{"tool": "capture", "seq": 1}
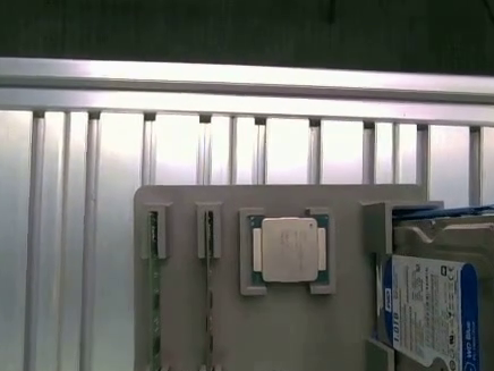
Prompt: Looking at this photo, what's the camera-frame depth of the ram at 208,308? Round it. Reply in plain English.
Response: The scene depth at the ram at 208,308 is 30 centimeters.

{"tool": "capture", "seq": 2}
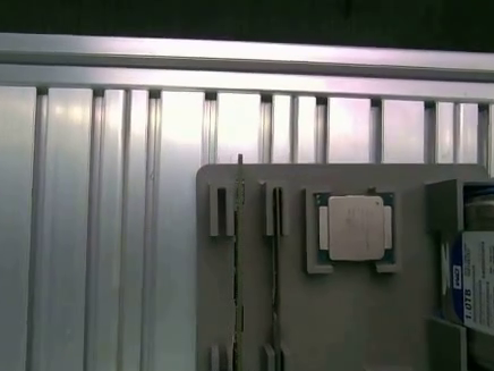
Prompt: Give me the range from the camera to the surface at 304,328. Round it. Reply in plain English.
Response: The distance from the camera to the surface at 304,328 is 30 centimeters.

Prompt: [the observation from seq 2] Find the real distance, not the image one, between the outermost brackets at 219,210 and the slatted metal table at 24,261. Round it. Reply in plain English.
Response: The 3D distance between the outermost brackets at 219,210 and the slatted metal table at 24,261 comes to 14 centimeters.

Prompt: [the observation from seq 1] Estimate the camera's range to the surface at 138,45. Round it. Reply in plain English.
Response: From the look of it, the surface at 138,45 is 118 centimeters from the camera.

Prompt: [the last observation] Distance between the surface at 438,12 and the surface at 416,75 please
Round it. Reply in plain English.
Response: distance from the surface at 438,12 to the surface at 416,75 is roughly 109 centimeters

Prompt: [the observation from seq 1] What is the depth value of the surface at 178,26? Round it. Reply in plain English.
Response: The estimated depth of the surface at 178,26 from the camera is 120 centimeters.

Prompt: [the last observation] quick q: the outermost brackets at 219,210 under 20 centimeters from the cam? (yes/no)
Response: No.

